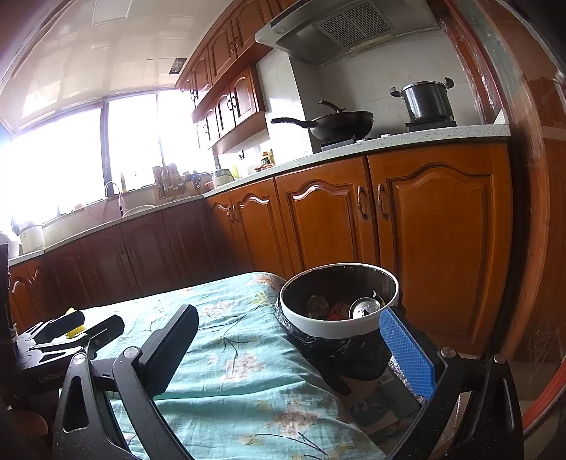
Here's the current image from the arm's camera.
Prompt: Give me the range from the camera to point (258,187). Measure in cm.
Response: 107.0

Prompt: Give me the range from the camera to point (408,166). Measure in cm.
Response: 53.8

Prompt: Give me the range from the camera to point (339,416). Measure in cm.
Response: 17.0

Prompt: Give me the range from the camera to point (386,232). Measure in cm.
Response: 66.1

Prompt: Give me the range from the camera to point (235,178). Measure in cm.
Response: 158.0

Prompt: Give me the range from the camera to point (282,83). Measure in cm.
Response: 109.3

